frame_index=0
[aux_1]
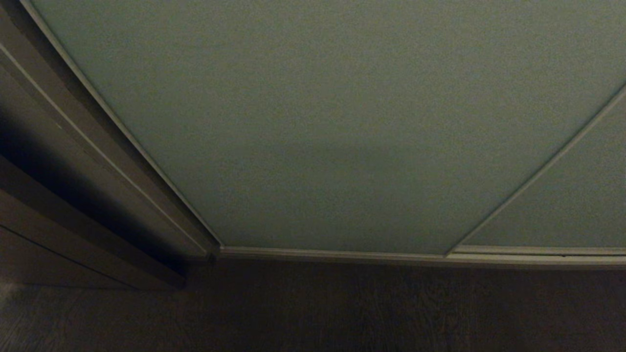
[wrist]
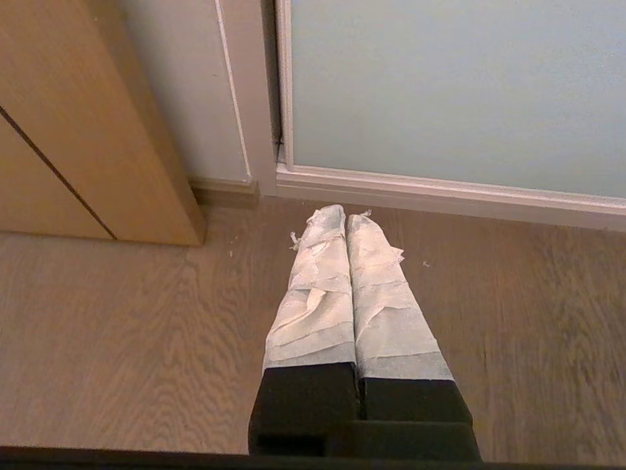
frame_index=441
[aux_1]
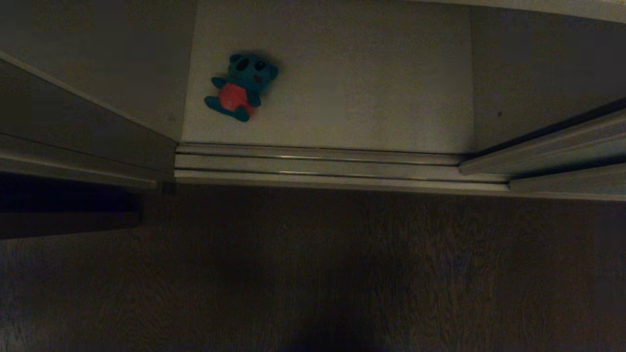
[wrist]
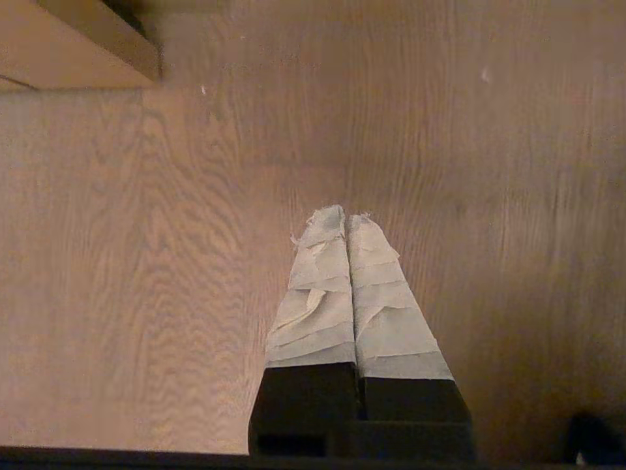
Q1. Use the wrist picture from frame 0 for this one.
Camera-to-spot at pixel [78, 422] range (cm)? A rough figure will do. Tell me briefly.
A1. Somewhere near 62 cm.

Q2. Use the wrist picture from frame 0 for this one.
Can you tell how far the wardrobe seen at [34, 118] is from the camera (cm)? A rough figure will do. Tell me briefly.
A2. Approximately 45 cm.

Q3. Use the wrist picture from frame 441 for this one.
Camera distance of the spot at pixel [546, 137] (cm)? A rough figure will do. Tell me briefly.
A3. 52 cm or so.

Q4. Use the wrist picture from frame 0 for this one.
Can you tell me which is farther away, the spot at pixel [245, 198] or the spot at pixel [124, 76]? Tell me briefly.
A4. The spot at pixel [245, 198] is further.

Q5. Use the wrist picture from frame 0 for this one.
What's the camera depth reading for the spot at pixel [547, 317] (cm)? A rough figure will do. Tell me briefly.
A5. 72 cm, roughly.

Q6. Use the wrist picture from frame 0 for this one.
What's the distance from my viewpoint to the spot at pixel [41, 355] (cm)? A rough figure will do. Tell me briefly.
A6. It's roughly 66 cm from the lens.

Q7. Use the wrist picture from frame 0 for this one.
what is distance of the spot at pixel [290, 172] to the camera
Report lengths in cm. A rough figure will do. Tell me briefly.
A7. About 75 cm.

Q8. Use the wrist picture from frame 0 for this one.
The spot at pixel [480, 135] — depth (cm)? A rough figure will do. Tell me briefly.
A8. Maybe 63 cm.

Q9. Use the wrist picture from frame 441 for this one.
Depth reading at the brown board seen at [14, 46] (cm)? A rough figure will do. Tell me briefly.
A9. Roughly 36 cm from the viewpoint.

